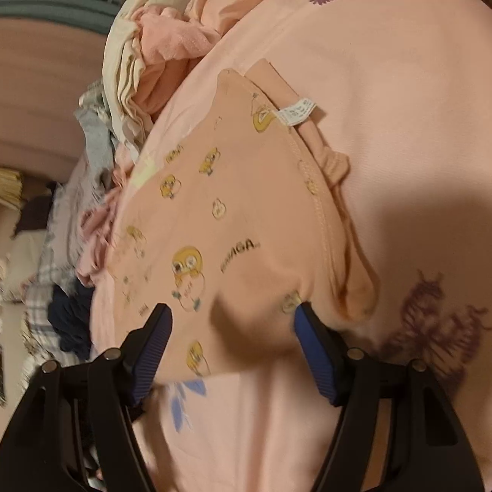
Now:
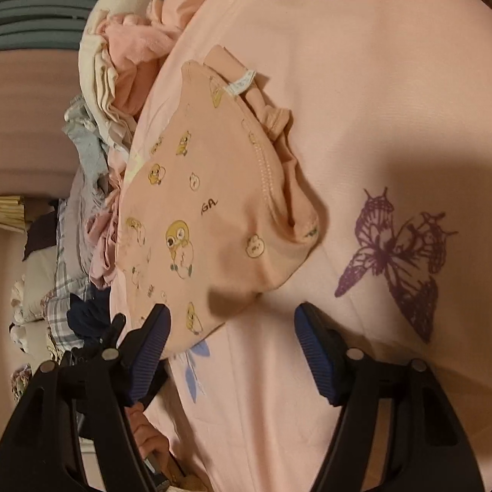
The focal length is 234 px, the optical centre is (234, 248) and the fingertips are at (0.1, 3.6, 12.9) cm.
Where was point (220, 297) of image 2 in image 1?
[231, 340]
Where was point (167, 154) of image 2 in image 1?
[187, 168]
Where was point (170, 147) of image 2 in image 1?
[191, 160]
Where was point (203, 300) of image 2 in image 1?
[210, 340]
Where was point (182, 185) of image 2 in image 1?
[202, 208]
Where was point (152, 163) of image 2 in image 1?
[166, 172]
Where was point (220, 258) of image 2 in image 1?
[239, 302]
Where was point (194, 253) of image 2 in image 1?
[205, 287]
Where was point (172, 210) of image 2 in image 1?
[184, 232]
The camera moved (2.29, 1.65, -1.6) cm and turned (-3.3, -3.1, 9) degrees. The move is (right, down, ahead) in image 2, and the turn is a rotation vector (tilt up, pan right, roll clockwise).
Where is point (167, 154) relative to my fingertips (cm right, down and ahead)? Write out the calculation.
In image 1: (187, 168)
Lens distortion: too large to triangulate
Depth by eye ≈ 22.5 cm
Right of the camera ≈ -7.0 cm
Down from the camera ≈ -9.9 cm
Offset = (right, down, depth) - fingertips = (-7.0, -9.9, 22.5) - (0.1, 3.6, 12.9) = (-7.1, -13.5, 9.6) cm
Between the fingers? no
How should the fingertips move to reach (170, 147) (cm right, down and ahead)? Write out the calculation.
In image 1: (191, 160)
Lens distortion: too large to triangulate
Depth by eye ≈ 22.2 cm
Right of the camera ≈ -6.7 cm
Down from the camera ≈ -10.6 cm
Offset = (right, down, depth) - fingertips = (-6.7, -10.6, 22.2) - (0.1, 3.6, 12.9) = (-6.8, -14.2, 9.3) cm
Between the fingers? no
